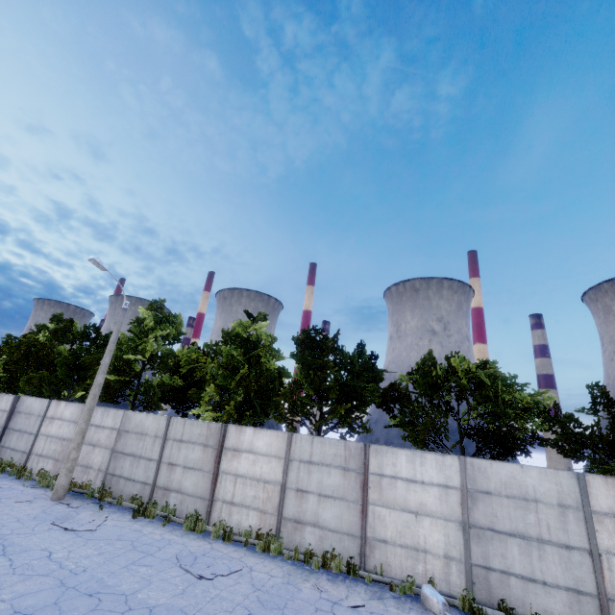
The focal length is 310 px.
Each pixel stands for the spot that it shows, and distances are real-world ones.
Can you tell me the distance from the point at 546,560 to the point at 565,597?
0.78 meters

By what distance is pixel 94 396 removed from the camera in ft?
46.4

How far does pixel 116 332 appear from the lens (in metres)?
15.3

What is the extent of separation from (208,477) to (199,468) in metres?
0.56

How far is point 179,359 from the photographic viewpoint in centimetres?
1872

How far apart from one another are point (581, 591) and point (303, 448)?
8410 mm

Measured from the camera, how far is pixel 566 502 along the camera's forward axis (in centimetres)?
866

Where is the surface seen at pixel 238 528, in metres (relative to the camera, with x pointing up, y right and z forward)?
(-8.23, -2.55, 11.43)

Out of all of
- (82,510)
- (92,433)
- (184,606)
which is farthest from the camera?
(92,433)

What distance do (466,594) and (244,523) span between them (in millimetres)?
7377

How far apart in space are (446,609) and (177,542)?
8.16m

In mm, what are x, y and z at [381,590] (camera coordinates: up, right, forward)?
(-8002, 2079, 8695)

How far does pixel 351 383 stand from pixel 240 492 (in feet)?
23.1

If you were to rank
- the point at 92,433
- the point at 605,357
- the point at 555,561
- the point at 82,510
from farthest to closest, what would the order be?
the point at 605,357 > the point at 92,433 > the point at 82,510 > the point at 555,561

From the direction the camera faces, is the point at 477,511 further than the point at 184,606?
Yes

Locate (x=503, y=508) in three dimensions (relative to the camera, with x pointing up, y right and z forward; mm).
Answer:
(-5938, 5768, 9070)

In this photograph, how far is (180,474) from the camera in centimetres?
1304

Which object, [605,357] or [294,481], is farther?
[605,357]

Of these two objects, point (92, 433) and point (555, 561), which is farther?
point (92, 433)

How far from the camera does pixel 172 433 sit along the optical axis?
13844 mm

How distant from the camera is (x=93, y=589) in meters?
7.09

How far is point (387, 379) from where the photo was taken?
78.1 meters

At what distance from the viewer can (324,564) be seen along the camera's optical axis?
9.59 metres
